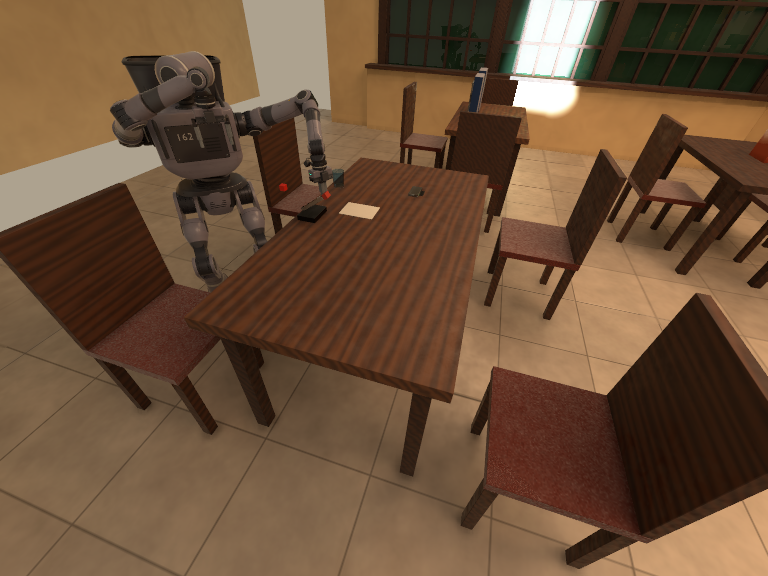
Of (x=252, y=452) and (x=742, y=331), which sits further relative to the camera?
(x=742, y=331)

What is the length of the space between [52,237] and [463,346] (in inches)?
72.99

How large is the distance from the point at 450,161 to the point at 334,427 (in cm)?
250.1

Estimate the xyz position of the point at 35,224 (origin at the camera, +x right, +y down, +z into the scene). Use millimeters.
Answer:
(-1097, -200, 1022)

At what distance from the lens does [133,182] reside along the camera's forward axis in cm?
350.2

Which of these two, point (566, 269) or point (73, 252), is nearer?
point (73, 252)

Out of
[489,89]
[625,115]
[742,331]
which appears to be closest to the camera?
[742,331]

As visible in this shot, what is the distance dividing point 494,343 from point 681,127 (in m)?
2.087

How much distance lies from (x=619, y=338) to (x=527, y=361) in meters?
0.670

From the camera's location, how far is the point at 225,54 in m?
6.008

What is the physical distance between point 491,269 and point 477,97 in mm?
1598

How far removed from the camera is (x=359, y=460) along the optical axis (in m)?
1.413

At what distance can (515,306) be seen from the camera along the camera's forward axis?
2.204 metres

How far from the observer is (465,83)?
4.654 meters

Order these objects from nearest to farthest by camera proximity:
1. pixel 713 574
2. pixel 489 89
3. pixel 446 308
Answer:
pixel 446 308
pixel 713 574
pixel 489 89

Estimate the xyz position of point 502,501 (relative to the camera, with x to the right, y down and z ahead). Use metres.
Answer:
(0.479, 0.864, 1.312)

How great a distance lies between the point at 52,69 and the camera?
3746mm

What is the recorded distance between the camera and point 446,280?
1206 millimetres

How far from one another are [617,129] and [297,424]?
17.864ft

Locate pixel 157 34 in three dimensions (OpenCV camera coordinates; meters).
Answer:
(-3.334, -3.731, 4.775)

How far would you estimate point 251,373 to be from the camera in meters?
1.265

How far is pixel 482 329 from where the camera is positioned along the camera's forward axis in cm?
203.1
